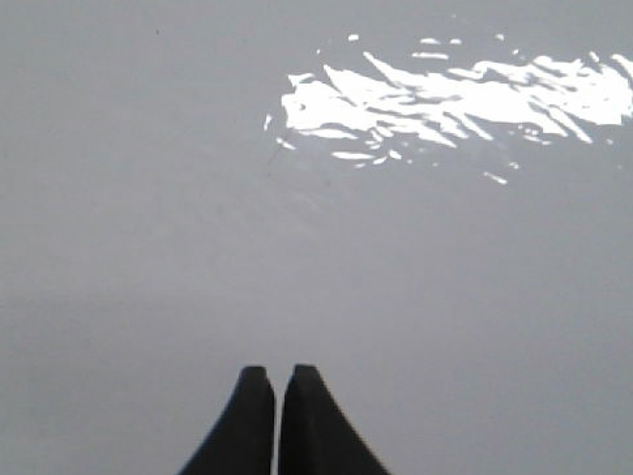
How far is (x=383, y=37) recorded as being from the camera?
223 mm

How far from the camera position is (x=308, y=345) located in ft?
0.645

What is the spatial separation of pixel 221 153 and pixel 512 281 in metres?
0.101

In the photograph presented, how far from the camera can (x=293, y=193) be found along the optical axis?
20.7 centimetres

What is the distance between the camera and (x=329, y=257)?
0.667ft

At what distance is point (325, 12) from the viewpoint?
223mm

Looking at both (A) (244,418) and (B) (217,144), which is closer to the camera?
(A) (244,418)

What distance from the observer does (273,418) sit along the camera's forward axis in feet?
0.308

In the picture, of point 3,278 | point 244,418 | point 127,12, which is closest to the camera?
point 244,418

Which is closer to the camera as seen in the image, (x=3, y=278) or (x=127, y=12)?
(x=3, y=278)

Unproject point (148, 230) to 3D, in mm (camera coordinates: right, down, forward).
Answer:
(-53, -2, 200)

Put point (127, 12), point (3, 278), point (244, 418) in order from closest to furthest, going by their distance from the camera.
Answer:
1. point (244, 418)
2. point (3, 278)
3. point (127, 12)

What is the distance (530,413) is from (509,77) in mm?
110

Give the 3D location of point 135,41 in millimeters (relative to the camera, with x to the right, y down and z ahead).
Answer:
(-61, -66, 214)

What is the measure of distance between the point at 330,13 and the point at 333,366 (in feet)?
0.392

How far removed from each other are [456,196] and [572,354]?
0.059m

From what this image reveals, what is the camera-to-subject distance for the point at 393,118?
8.53 inches

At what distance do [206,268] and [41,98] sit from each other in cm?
7.9

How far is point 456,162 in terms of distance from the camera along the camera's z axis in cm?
21.5

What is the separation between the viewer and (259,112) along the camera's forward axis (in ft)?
0.697

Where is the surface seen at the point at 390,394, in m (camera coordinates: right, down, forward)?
(0.022, 0.047, 0.195)

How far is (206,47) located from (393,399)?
0.130 metres
